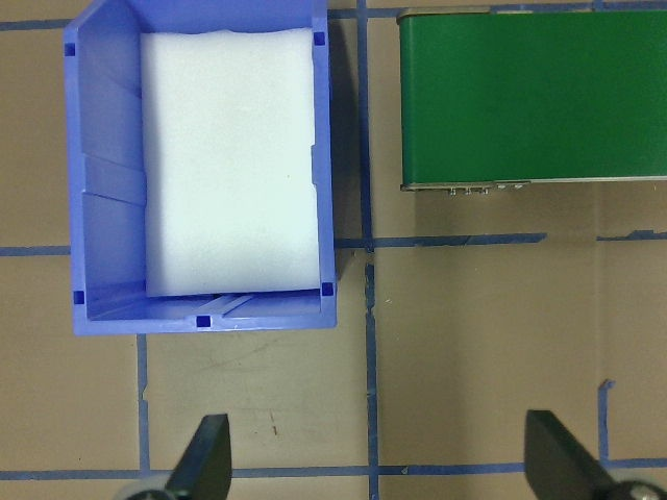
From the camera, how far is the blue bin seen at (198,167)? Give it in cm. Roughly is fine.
~47 cm

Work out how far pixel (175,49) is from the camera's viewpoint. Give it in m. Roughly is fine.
~0.47 m

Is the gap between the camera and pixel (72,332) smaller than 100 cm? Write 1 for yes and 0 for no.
1

